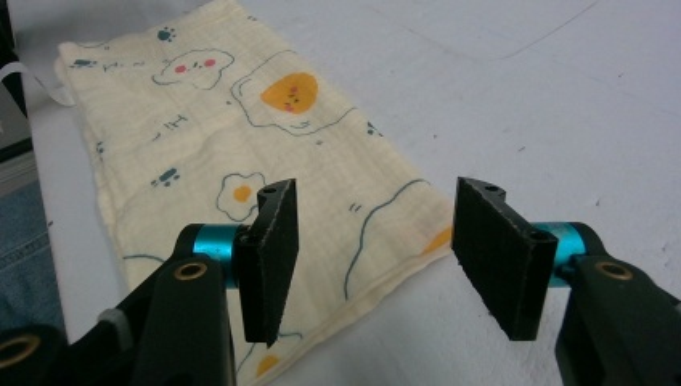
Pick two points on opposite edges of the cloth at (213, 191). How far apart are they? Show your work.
Actual span ≈ 15.1 cm
Edge pixels: (127, 281), (322, 79)
Apparent span = √((322 − 127)² + (281 − 79)²) = 281 px
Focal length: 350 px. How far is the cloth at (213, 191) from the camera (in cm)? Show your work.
Distance = focal length × actual span ÷ apparent span = 350 × 15.1 ÷ 281 = 18.8 cm
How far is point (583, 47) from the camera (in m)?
0.221
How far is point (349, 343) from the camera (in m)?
0.133
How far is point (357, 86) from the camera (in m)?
0.225
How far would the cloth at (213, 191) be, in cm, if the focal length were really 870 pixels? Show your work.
Distance = focal length × actual span ÷ apparent span = 870 × 15.1 ÷ 281 = 46.8 cm
